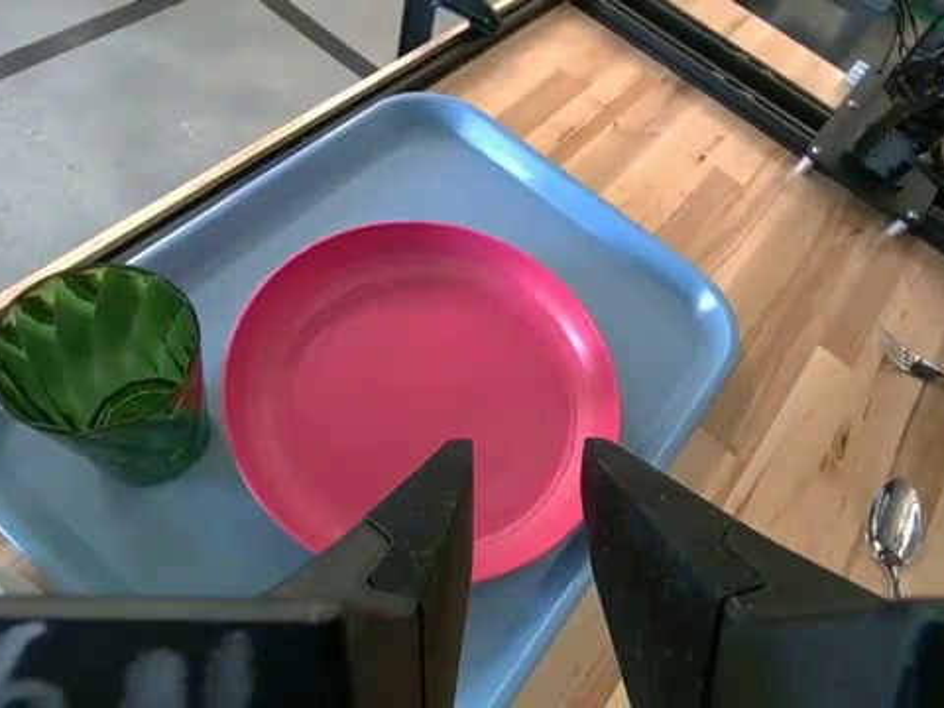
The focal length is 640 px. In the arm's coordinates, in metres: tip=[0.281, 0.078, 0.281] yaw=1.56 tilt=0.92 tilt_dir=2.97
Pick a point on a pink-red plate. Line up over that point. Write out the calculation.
Pink-red plate: at (417, 341)
Going straight down, the gripper lands at: (395, 661)
Gap right in the picture ~ 0.002 m
Gap up in the picture ~ 0.204 m
Picture right, in the arm's axes = (cos(yaw), sin(yaw)) = (cos(1.56), sin(1.56)) = (0.011, 1.000)
Picture up, in the arm's axes = (-sin(yaw), cos(yaw)) = (-1.000, 0.011)
Move = gap right * picture right + gap up * picture up = 0.002 * (0.011, 1.000) + 0.204 * (-1.000, 0.011) = (-0.204, 0.004) m
Target = tip + move = (0.281, 0.078) + (-0.204, 0.004) = (0.077, 0.082) m
Length of the move = sqrt((-0.204)**2 + 0.004**2) = 0.204 m
Lined up before the move (within 0.02 m)? 0.204 >= 0.02, so no
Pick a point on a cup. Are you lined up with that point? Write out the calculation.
Cup: at (93, 341)
Going straight down, the gripper lands at: (395, 661)
Gap right in the picture ~ -0.172 m
Gap up in the picture ~ 0.139 m
Picture right, in the arm's axes = (cos(yaw), sin(yaw)) = (cos(1.56), sin(1.56)) = (0.011, 1.000)
Picture up, in the arm's axes = (-sin(yaw), cos(yaw)) = (-1.000, 0.011)
Move = gap right * picture right + gap up * picture up = -0.172 * (0.011, 1.000) + 0.139 * (-1.000, 0.011) = (-0.141, -0.170) m
Target = tip + move = (0.281, 0.078) + (-0.141, -0.170) = (0.140, -0.092) m
Length of the move = sqrt((-0.141)**2 + (-0.170)**2) = 0.221 m
Lined up (within 0.02 m)? 0.221 >= 0.02, so no
